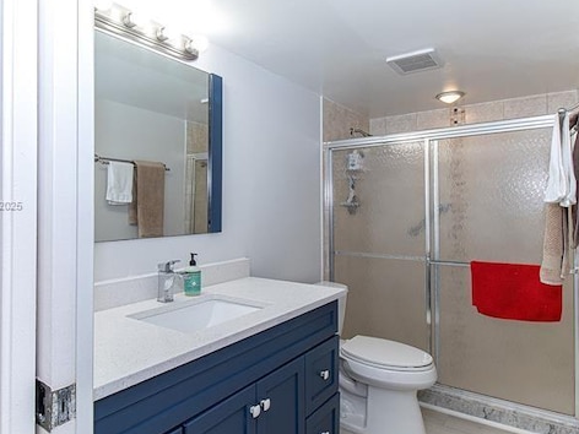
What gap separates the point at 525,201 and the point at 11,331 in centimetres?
261

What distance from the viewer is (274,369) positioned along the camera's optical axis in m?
1.40

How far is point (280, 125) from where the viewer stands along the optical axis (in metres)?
2.51

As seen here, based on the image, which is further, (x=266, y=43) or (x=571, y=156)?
(x=266, y=43)

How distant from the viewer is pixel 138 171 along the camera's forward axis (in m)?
1.63

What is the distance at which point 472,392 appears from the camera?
2680mm

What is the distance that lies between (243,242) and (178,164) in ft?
1.93

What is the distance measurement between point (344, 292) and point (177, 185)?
942 millimetres

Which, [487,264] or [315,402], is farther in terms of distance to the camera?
[487,264]

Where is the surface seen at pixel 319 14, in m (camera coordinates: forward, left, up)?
(1.73, -0.12, 0.86)

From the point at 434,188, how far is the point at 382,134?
118 centimetres

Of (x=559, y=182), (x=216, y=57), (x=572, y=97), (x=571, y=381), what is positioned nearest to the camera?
(x=559, y=182)

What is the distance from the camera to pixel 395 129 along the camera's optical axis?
373 cm

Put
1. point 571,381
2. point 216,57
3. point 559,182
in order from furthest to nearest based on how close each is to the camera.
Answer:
point 571,381, point 216,57, point 559,182

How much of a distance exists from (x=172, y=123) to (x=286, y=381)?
1.17m

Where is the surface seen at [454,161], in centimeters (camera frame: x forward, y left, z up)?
(268, -103, 35)

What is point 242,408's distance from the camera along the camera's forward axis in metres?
1.26

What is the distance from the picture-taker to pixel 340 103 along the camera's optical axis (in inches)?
126

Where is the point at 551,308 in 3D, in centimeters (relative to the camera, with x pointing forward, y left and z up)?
(231, -137, -48)

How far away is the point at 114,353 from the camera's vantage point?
3.31ft

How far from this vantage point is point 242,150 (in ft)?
7.15

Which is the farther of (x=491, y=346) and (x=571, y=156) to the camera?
(x=491, y=346)

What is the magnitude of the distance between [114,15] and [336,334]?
5.16 ft
